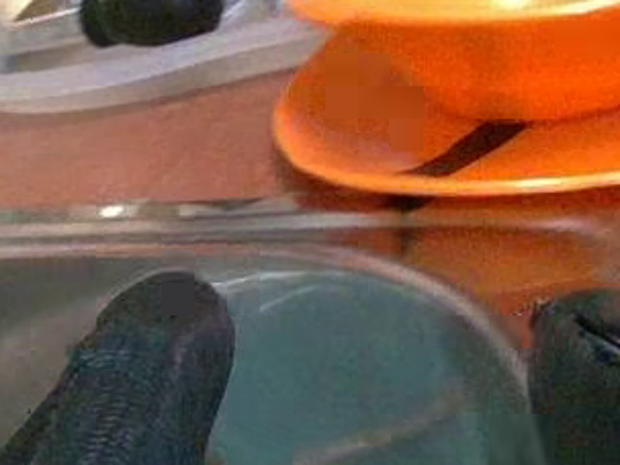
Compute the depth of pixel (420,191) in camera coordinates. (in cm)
approx. 24.7 cm
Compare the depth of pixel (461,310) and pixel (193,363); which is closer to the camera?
pixel (193,363)
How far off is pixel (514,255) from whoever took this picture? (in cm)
approx. 23.7 cm
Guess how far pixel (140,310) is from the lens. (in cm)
approx. 8.7 cm
